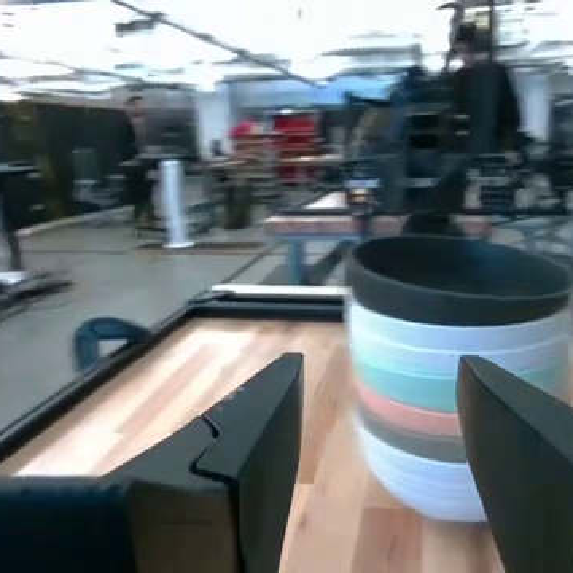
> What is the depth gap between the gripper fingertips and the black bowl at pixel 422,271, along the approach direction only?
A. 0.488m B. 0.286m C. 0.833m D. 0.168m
B
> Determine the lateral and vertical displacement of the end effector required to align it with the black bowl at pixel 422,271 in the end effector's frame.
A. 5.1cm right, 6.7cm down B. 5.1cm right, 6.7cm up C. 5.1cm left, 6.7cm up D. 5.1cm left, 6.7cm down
A
